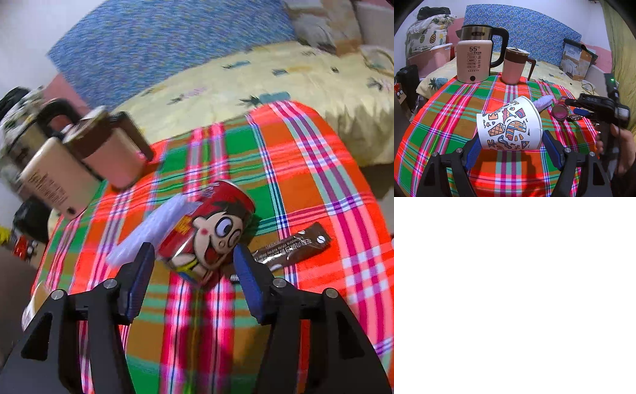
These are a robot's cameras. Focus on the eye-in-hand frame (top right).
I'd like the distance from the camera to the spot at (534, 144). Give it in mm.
108 mm
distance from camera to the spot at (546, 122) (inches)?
9.2 in
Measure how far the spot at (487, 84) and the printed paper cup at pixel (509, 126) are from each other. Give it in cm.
25.2 cm
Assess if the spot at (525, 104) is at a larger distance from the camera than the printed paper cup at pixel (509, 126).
yes
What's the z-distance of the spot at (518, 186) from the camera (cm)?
10.7 cm
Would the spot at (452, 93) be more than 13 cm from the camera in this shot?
yes
